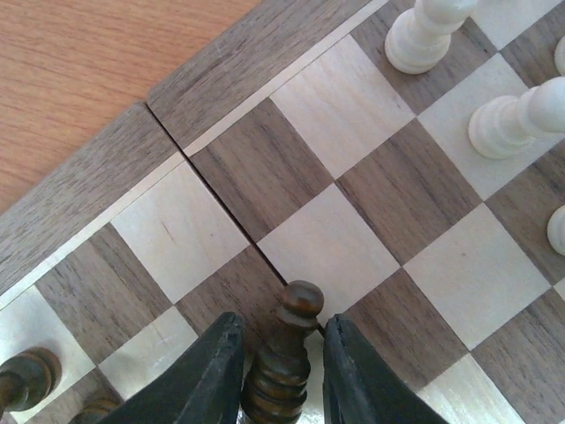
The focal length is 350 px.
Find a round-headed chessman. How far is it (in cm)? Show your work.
Location: (556, 227)
Opposite edges: (556, 210), (556, 251)
Span in the image = 251 - 210 = 41 px
Physical span ~ 1.1 cm
Depth = focal length * physical span / span in the image = 350 * 1.1 / 41 = 9.4 cm
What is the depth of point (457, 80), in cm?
9.7
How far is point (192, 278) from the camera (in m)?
0.10
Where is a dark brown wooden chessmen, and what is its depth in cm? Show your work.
Location: (30, 374)
Opposite edges: (20, 353), (34, 406)
Span in the image = sqrt((34 - 20)**2 + (406 - 353)**2) = 55 px
Physical span ~ 1.5 cm
Depth = focal length * physical span / span in the image = 350 * 1.5 / 55 = 9.5 cm
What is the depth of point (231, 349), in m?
0.07
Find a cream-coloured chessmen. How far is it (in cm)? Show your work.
Location: (507, 124)
Opposite edges: (513, 97), (529, 144)
Span in the image = sqrt((529 - 513)**2 + (144 - 97)**2) = 50 px
Physical span ~ 1.3 cm
Depth = focal length * physical span / span in the image = 350 * 1.3 / 50 = 9.1 cm
